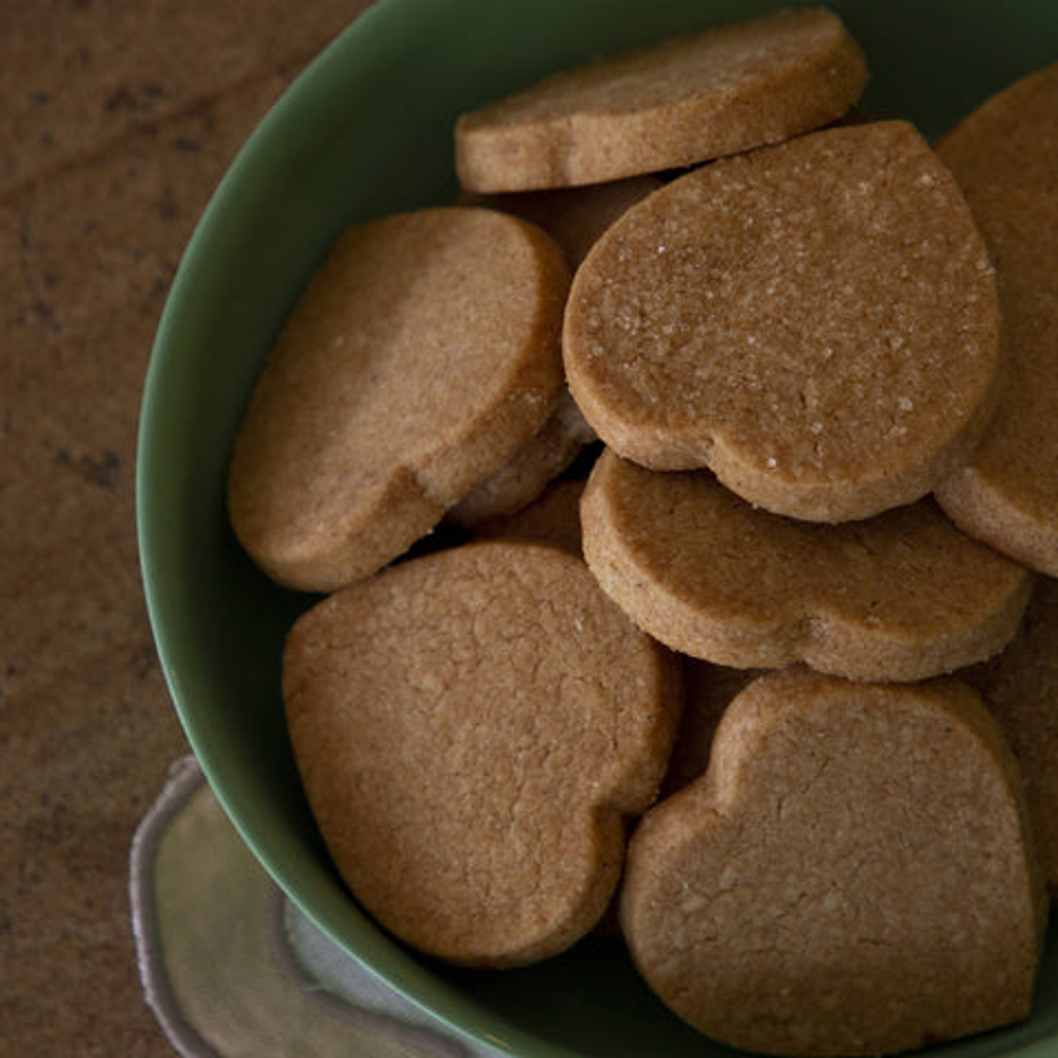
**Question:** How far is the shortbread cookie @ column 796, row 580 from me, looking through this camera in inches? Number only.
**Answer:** 10.3

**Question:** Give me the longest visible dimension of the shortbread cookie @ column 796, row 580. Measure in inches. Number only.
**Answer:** 2.2

